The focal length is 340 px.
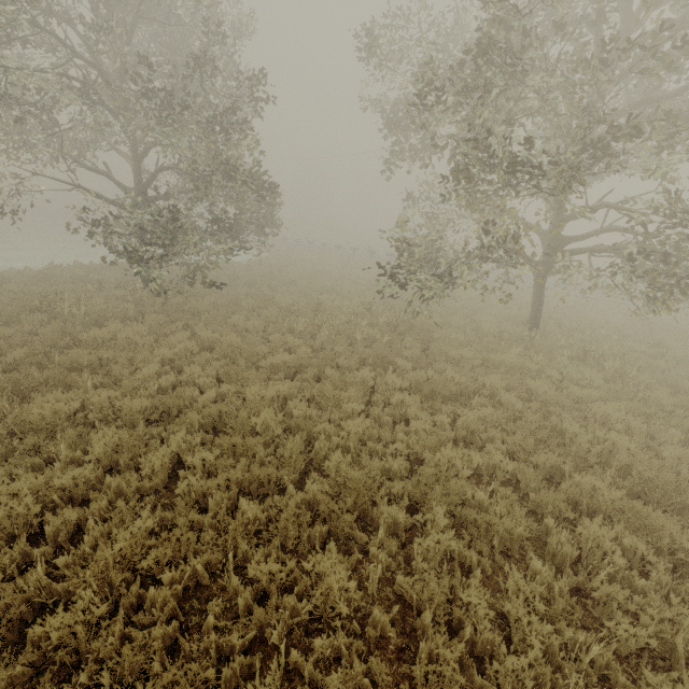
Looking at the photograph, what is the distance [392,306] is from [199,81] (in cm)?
947

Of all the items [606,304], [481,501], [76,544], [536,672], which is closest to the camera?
[536,672]

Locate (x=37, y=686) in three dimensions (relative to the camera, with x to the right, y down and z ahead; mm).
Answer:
(-2542, 2827, 2850)

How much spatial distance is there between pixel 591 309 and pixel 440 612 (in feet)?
60.5

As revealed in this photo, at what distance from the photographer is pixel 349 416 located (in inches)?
276

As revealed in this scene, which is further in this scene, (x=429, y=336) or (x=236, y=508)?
(x=429, y=336)

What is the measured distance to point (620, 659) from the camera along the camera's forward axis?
3508mm

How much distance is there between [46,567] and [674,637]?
672cm

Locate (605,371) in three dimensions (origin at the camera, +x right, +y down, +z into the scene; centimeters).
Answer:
(748, 79, 987)

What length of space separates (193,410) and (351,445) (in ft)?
10.6

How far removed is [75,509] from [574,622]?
19.1 feet

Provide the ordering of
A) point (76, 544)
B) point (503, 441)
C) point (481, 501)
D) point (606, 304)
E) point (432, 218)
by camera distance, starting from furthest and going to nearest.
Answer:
point (606, 304), point (432, 218), point (503, 441), point (481, 501), point (76, 544)

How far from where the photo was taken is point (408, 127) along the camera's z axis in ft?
43.3

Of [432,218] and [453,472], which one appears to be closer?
[453,472]

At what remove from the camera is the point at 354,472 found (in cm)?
464

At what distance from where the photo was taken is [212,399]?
24.3 feet

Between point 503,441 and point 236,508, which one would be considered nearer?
point 236,508

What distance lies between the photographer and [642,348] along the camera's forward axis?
1136 cm

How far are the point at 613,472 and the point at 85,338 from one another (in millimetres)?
11677

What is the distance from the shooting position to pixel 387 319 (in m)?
12.9
